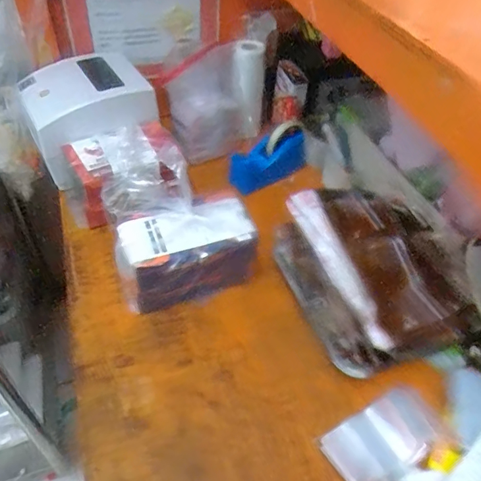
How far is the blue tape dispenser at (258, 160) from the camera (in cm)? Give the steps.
Endpoints: (228, 179), (304, 141)
True size ≈ 17.0 cm
Size in the image = √((304 − 228)² + (179 − 141)²) = 85 px
Focal length ≈ 450 px
Distance from the camera = focal length × true size ÷ size in the image = 450 × 17.0 ÷ 85 = 90.0 cm
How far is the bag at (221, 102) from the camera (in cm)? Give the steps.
Endpoints: (217, 45), (216, 158)
True size ≈ 22.4 cm
Size in the image = √((217 − 216)² + (158 − 45)²) = 113 px
Distance from the camera = focal length × true size ÷ size in the image = 450 × 22.4 ÷ 113 = 89.2 cm
